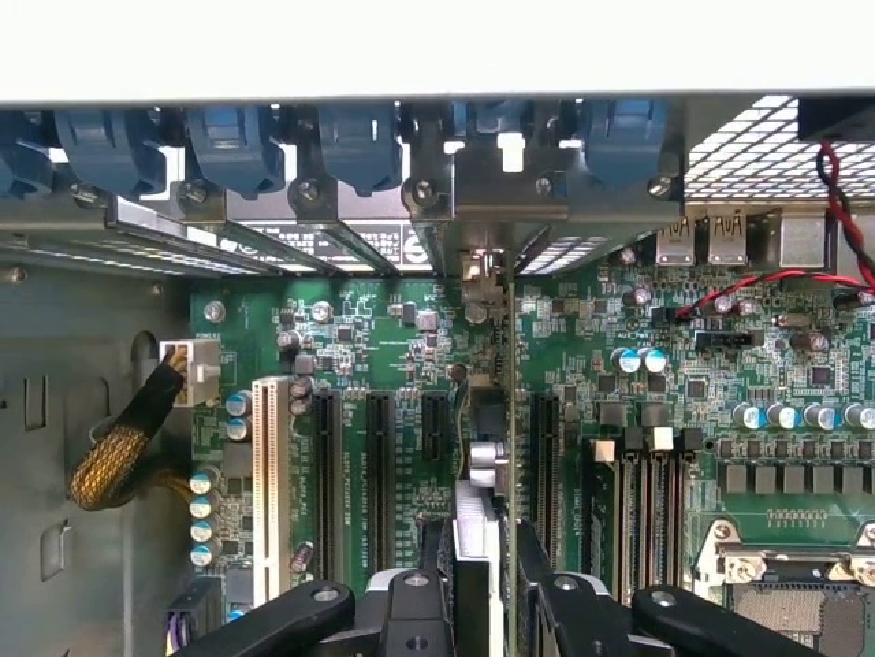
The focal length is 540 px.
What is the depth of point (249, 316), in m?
0.207
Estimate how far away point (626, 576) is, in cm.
20.1
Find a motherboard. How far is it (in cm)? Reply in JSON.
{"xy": [766, 397], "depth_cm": 20.0}
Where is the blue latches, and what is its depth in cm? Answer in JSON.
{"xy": [354, 144], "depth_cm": 8.1}
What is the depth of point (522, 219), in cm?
9.6
